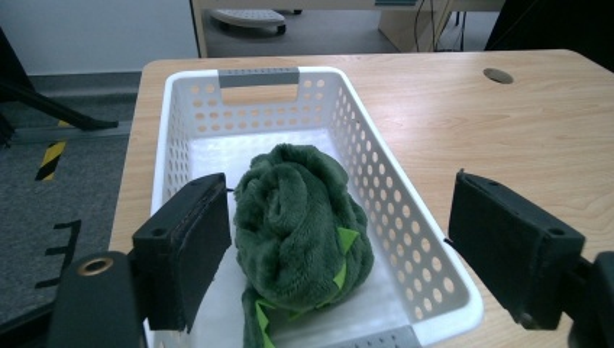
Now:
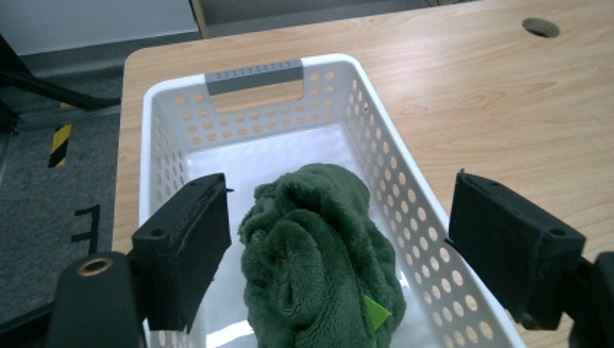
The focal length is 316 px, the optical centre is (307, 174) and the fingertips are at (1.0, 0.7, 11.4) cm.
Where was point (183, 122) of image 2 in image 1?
[193, 109]
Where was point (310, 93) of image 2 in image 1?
[303, 97]
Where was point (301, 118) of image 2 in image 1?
[294, 119]
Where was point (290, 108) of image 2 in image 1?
[285, 108]
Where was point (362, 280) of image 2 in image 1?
[338, 218]
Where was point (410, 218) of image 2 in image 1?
[388, 203]
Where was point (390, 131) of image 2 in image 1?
[372, 129]
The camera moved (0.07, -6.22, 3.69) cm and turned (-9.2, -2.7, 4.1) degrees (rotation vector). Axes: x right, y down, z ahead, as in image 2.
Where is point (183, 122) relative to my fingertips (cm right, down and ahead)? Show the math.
Same point in image 1: (193, 109)
Lens distortion: small
With the camera's turn undone = (193, 109) rotated by (9.2, 2.7, -4.1) degrees = (199, 64)
Disparity in y = 64 − 122 = -58 px
Pixels from centre = 64 − 174 = -110 px
Depth = (focal length × move down − pixels from centre × move ahead) / disparity = (316 × (-6.22) − (-110) × 3.69) / (-58) = (-1965.52 − (-405.9)) / (-58) = -1559.62 / (-58) = 26.9 cm
Right of the camera = (x − centre x) × depth / focal length = (183 − 307) × 26.9 / 316 = -10.6 cm
Down from the camera = (y − centre y) × depth / focal length = (122 − 174) × 26.9 / 316 = -4.4 cm
Offset = (right, down, depth) − fingertips = (-10.6, -4.4, 26.9) − (1.0, 0.7, 11.4) = (-11.6, -5.1, 15.5) cm
If I closed now, would that point be between the fingertips? no
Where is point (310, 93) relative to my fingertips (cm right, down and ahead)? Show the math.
Same point in image 1: (303, 97)
Lens distortion: small
With the camera's turn undone = (303, 97) rotated by (9.2, 2.7, -4.1) degrees = (310, 41)
Disparity in y = 41 − 93 = -52 px
Pixels from centre = 41 − 174 = -133 px
Depth = (focal length × move down − pixels from centre × move ahead) / disparity = (316 × (-6.22) − (-133) × 3.69) / (-52) = (-1965.52 − (-490.77)) / (-52) = -1474.75 / (-52) = 28.4 cm
Right of the camera = (x − centre x) × depth / focal length = (310 − 307) × 28.4 / 316 = 0.3 cm
Down from the camera = (y − centre y) × depth / focal length = (93 − 174) × 28.4 / 316 = -7.3 cm
Offset = (right, down, depth) − fingertips = (0.3, -7.3, 28.4) − (1.0, 0.7, 11.4) = (-0.7, -8.0, 17.0) cm
If I closed now, would that point be between the fingertips? no
